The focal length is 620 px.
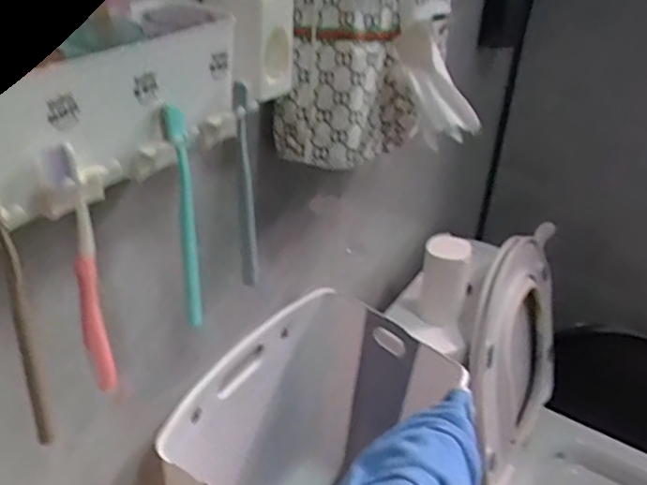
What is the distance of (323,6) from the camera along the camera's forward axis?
0.559m

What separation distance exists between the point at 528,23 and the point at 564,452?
0.862m

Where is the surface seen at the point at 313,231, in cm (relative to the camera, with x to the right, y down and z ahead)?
(-1.4, -1.6, 89.1)

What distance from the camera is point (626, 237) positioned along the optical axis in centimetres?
123.8

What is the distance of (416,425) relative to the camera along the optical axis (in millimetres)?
664

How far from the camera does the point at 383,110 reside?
63.5 cm

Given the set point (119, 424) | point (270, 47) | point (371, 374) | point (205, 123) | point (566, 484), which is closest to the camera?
point (205, 123)

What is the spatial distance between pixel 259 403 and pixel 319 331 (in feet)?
0.406

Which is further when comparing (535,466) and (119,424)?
(535,466)

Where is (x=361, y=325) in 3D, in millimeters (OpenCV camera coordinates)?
(50, 110, 816)

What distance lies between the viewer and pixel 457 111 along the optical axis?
56.8 centimetres

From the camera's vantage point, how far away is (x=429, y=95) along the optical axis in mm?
570

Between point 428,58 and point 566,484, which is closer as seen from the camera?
point 428,58

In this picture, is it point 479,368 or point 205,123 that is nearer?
point 205,123

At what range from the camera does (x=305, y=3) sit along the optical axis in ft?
1.845

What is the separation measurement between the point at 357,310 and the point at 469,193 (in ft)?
1.862

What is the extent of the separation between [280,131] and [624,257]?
39.10 inches

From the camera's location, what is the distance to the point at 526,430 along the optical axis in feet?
4.169

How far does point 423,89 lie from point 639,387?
1.029 m

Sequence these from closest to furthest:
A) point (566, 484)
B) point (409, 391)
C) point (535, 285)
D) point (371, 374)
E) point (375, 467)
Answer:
point (375, 467)
point (409, 391)
point (371, 374)
point (535, 285)
point (566, 484)

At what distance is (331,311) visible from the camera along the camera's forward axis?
0.814 m

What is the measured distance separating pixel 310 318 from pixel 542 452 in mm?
725

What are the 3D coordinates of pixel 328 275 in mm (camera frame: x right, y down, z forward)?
(8, 51, 938)
